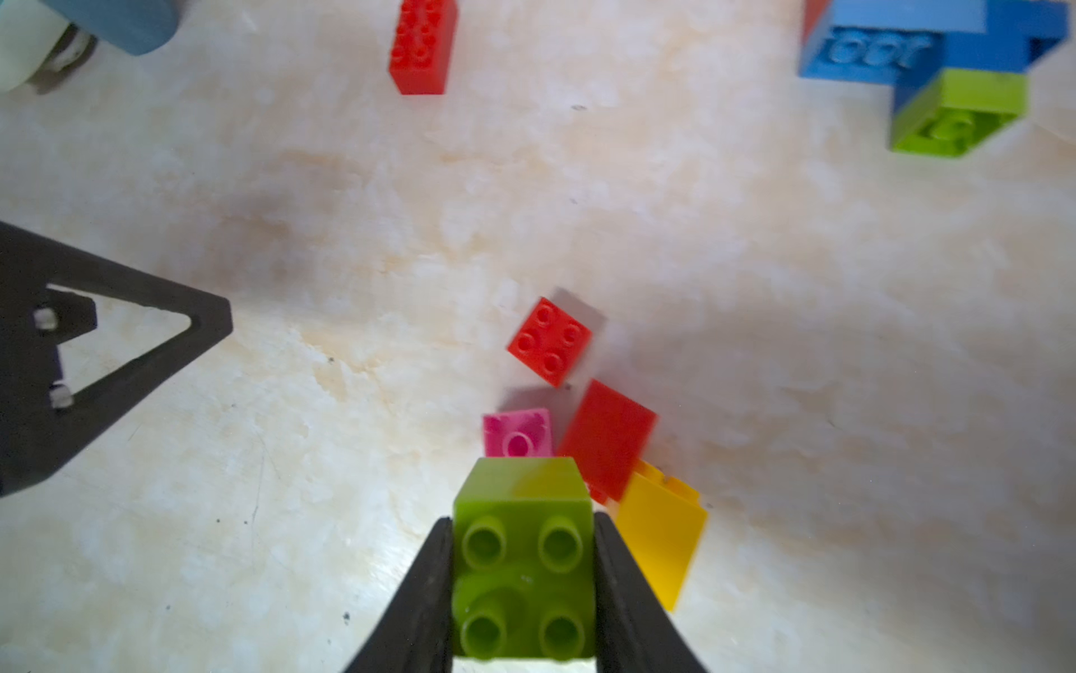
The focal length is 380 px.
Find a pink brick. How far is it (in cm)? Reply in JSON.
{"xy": [517, 433], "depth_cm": 17.7}
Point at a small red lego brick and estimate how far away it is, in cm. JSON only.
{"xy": [551, 340], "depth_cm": 18.8}
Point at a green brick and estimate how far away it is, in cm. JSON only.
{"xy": [969, 104], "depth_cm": 17.0}
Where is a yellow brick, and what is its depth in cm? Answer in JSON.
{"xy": [659, 517], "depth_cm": 15.4}
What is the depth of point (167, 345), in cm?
14.1
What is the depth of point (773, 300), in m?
0.195
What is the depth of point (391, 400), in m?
0.214
